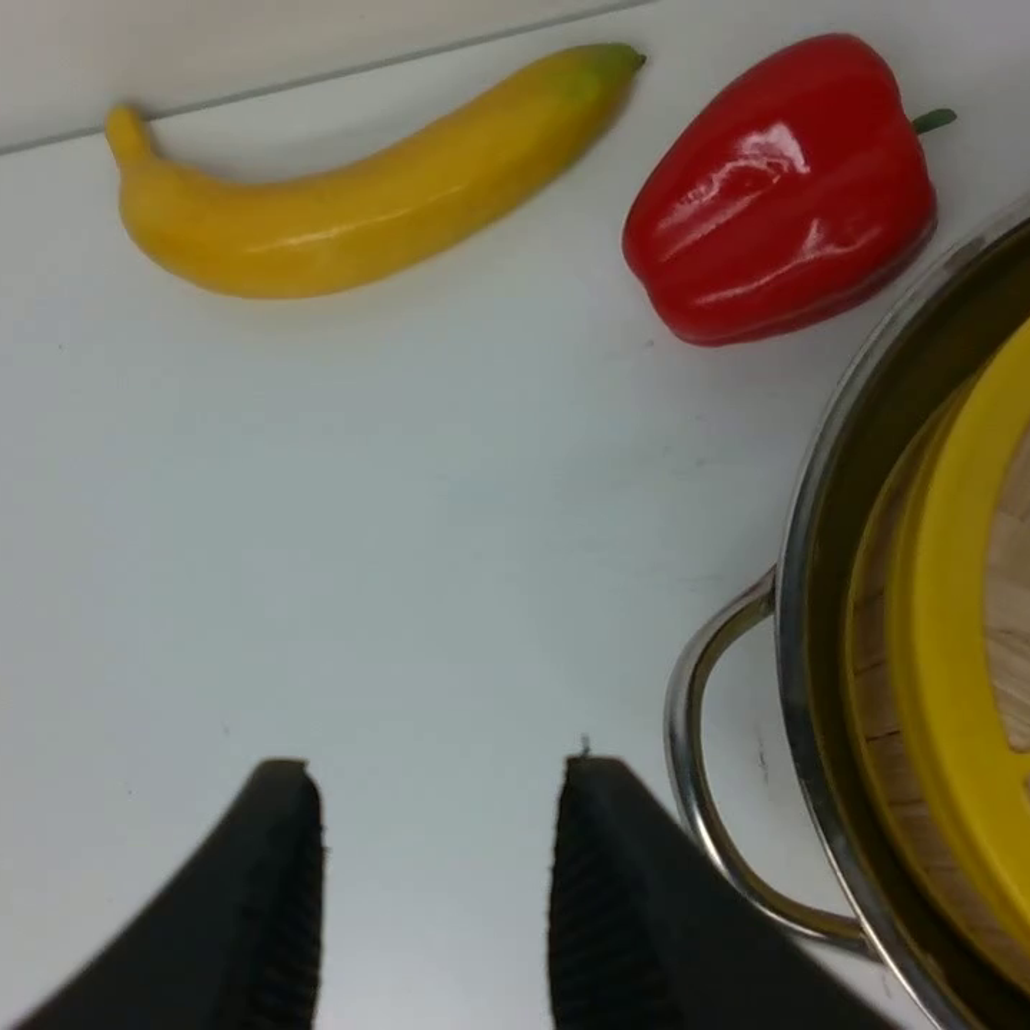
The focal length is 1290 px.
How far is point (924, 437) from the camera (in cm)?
33.8
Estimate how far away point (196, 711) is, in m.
0.424
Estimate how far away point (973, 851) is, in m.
0.297
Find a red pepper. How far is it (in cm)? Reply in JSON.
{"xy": [780, 219], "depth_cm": 37.1}
